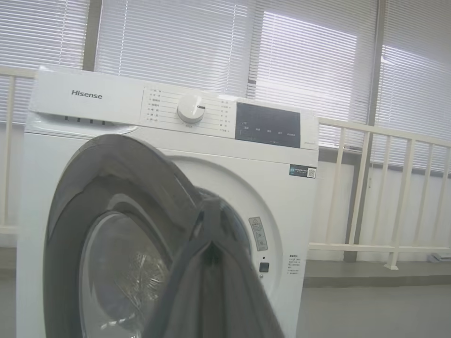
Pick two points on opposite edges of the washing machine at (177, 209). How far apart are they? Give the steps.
Real span ~ 57.1 cm
Edges: (20, 201), (311, 217)
Span in the image = sqrt((311 - 20)**2 + (217 - 201)**2) = 291 px
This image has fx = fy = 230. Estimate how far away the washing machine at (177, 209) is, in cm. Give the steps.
Distance = focal length * real span / span in the image = 230 * 57.1 / 291 = 45.1 cm
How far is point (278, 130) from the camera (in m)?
0.50
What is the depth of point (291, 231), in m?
0.51
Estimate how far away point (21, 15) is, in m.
1.10
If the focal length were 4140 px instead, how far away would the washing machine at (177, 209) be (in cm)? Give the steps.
Distance = focal length * real span / span in the image = 4140 * 57.1 / 291 = 812.4 cm
